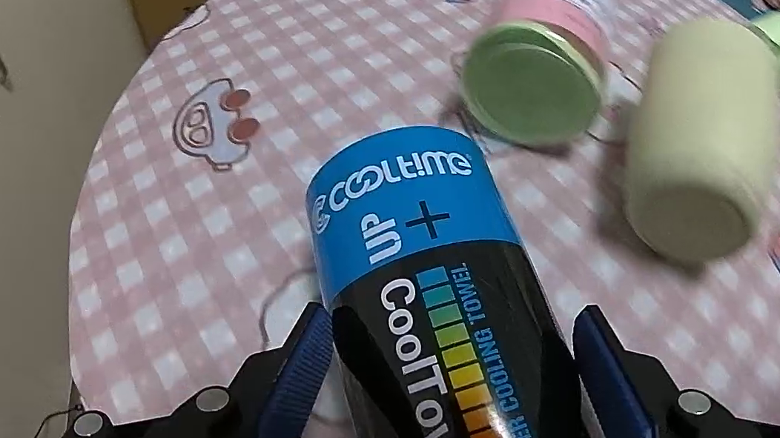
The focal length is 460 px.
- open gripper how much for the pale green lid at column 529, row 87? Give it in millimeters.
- That'd be about 64 mm.
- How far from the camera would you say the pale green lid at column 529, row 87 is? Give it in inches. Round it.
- Close to 8 in.
